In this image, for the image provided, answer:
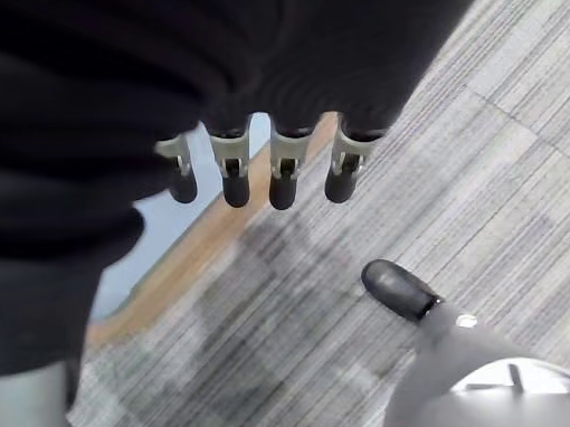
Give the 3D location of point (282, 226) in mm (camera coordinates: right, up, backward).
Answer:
(-5, -22, -596)

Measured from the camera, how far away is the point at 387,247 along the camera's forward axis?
0.591 meters

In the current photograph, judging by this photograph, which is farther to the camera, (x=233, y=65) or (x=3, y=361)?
(x=3, y=361)

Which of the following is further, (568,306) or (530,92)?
(530,92)

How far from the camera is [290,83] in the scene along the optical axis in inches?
3.16

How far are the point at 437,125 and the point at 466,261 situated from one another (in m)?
0.222

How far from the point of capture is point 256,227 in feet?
1.951

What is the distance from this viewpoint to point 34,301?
0.061m

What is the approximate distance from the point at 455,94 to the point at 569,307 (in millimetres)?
368

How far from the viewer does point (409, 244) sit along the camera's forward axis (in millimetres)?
591

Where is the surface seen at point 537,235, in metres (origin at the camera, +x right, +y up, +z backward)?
(0.379, -0.035, -0.583)

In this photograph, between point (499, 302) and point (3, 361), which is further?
point (499, 302)

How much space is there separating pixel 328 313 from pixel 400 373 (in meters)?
0.138

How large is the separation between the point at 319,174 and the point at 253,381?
1.180ft

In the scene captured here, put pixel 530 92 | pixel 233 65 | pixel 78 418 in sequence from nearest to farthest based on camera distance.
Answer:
pixel 233 65 < pixel 78 418 < pixel 530 92

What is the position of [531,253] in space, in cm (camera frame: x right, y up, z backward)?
(37.0, -6.2, -57.9)

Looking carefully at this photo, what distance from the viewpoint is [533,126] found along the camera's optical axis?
611 millimetres

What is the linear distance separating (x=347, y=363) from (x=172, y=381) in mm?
283

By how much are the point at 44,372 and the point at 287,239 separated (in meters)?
0.495

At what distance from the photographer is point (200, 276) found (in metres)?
0.580

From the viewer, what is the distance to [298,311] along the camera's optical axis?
1.887 feet

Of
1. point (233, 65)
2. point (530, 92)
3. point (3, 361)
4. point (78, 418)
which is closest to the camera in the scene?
point (233, 65)

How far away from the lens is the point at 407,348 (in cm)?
56.4
